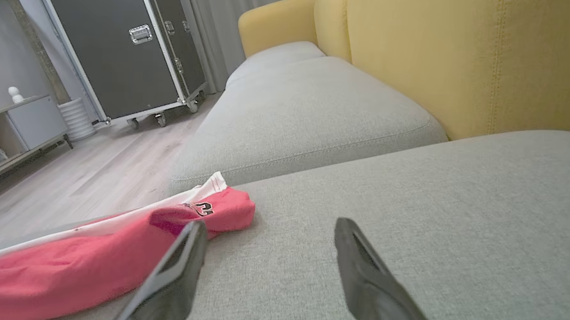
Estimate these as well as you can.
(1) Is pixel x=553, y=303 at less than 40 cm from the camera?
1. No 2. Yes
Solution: 2
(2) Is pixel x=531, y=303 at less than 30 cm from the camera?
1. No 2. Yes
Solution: 2
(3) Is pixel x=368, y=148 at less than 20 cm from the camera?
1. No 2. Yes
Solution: 1
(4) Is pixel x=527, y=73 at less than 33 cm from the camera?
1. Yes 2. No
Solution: 2
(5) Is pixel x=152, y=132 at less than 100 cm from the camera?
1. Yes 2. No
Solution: 2
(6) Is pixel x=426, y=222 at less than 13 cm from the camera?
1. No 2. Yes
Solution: 1
